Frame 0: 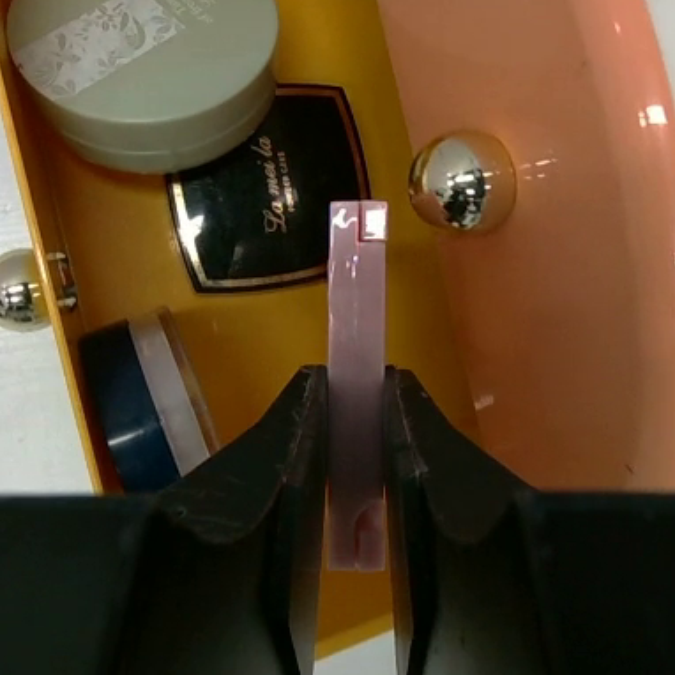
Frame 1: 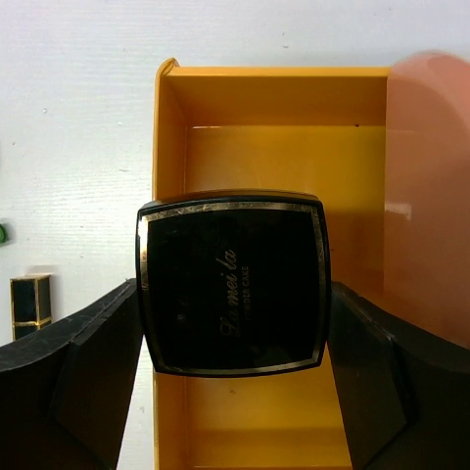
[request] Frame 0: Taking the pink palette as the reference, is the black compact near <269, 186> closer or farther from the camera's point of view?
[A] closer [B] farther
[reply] B
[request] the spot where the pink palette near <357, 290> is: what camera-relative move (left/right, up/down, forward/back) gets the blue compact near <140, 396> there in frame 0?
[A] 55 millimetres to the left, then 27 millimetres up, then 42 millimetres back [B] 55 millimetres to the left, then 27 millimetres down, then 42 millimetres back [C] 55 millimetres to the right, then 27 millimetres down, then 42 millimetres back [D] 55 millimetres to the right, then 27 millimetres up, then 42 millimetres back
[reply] D
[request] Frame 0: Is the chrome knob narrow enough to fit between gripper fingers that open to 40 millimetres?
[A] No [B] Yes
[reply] B
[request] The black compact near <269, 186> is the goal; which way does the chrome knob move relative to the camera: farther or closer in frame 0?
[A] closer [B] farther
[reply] B
